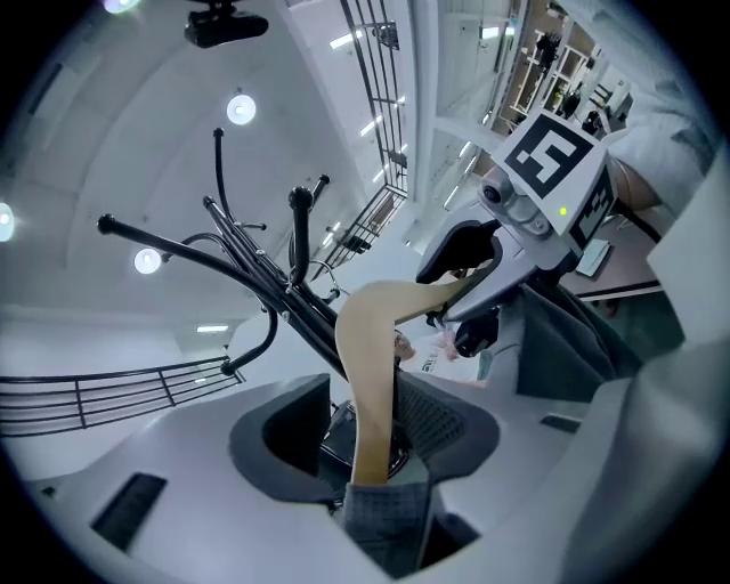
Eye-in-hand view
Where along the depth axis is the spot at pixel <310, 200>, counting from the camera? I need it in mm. 130 millimeters.
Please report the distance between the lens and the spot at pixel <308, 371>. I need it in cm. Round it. 242 centimeters.
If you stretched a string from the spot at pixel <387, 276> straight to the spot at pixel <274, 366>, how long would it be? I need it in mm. 2446 millimeters.
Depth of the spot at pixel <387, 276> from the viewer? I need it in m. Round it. 2.67 meters.
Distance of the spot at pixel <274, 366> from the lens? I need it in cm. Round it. 262 centimeters.
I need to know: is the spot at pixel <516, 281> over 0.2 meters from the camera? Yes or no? No.
